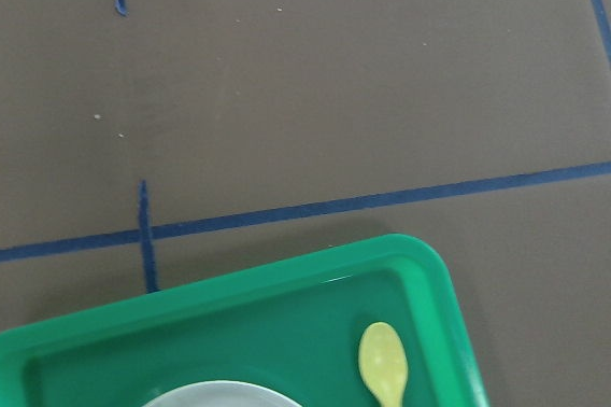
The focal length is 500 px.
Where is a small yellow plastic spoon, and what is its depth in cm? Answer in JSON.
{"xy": [382, 363], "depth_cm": 35.4}
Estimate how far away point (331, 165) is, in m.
0.380
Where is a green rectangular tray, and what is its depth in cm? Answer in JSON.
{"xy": [280, 325], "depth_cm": 35.9}
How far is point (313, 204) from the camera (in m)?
0.375
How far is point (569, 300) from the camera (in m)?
0.376
